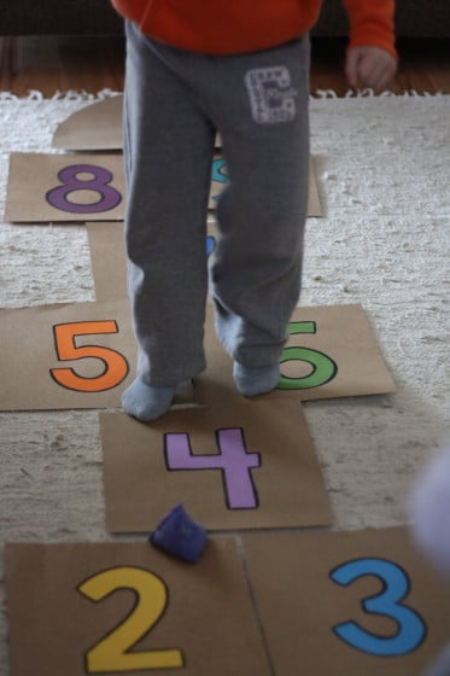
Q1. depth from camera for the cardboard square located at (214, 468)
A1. approx. 2.32 meters

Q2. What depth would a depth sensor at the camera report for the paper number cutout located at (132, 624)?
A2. approx. 2.07 meters

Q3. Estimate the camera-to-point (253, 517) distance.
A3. approx. 2.25 meters

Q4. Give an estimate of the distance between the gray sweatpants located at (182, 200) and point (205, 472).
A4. approx. 0.39 meters

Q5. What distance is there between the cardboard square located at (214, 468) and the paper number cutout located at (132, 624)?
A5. approx. 0.32 meters

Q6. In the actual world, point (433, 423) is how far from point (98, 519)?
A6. approx. 0.54 meters

